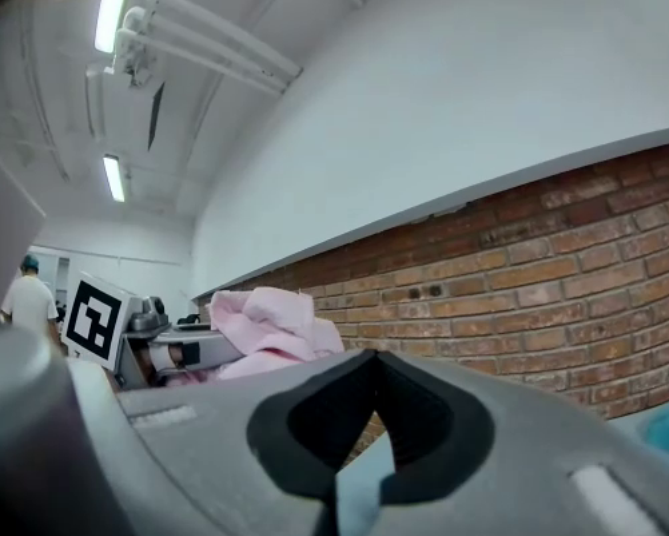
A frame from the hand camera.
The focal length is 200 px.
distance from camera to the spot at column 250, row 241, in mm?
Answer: Roughly 1282 millimetres.
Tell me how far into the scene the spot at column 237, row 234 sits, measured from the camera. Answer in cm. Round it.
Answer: Roughly 152 centimetres.
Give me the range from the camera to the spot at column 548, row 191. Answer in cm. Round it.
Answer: Roughly 32 centimetres.
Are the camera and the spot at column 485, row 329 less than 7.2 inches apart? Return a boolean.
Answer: False
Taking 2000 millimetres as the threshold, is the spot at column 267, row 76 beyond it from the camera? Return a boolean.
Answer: False
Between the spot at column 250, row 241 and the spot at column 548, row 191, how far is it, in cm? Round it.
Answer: Roughly 145 centimetres.
